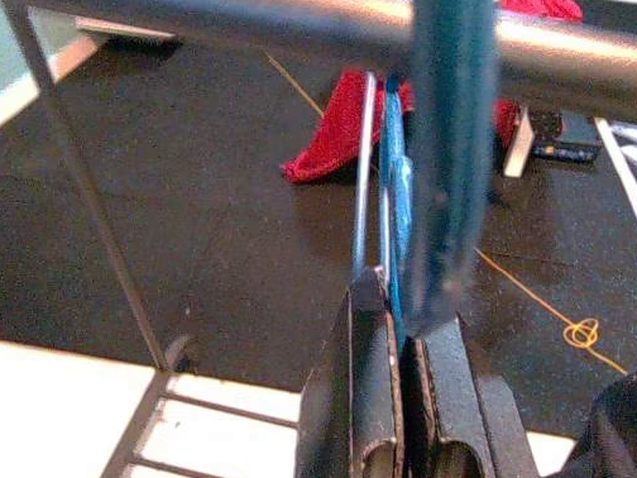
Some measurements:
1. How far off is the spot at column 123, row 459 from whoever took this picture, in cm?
79.6 cm
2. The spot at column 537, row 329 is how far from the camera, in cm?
107.9 cm
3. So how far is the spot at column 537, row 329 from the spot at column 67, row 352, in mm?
961 mm
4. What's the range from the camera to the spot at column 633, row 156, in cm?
146.2 cm
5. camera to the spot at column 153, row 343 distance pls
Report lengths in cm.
81.6 cm
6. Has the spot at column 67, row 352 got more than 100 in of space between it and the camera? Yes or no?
No
